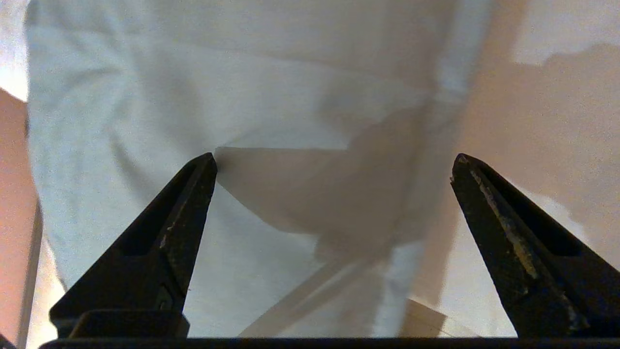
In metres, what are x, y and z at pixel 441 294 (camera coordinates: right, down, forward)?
(0.093, 0.083, 0.219)

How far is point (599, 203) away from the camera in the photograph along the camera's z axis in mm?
166

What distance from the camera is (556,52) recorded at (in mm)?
172

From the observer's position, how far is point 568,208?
173 millimetres

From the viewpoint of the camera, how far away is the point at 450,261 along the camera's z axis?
0.21m

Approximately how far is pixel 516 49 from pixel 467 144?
0.199 ft

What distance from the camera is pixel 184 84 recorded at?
176 mm

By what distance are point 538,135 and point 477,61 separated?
2.23 inches

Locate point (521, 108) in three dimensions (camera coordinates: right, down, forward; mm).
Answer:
(124, -40, 180)

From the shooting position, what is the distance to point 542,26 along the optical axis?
174mm

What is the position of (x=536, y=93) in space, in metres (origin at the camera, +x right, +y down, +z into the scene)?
(0.130, -0.048, 0.177)

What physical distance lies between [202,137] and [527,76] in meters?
0.20

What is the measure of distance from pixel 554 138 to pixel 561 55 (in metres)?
0.05

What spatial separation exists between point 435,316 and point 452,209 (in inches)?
3.30

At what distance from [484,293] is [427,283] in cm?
3.6

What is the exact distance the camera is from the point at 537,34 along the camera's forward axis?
17.5 cm

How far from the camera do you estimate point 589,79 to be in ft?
0.54

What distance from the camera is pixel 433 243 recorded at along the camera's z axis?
8.34 inches
